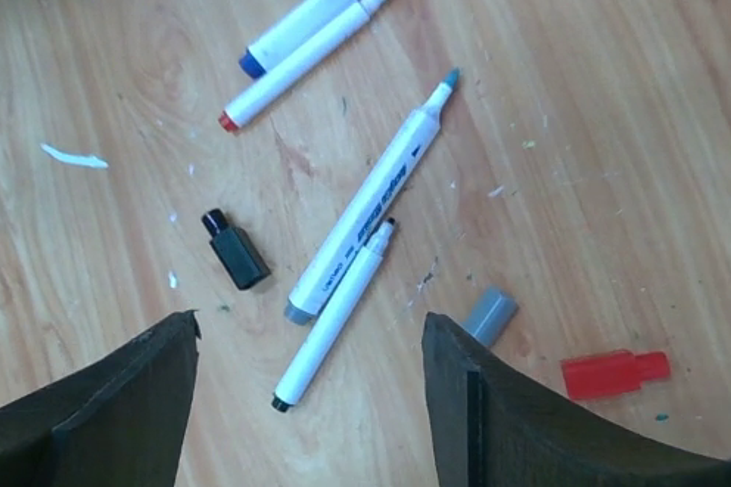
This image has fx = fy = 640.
Operator: Rejecting the object shown higher in the frame, which of the white marker pen located at [397, 163] or the grey cap located at [492, 313] would be chosen?
Robot: the grey cap
Operator: If the gripper pushed the grey cap located at [492, 313] sideways away from itself, which way would the grey cap located at [492, 313] slide, left or right, from the camera's view?
Robot: right
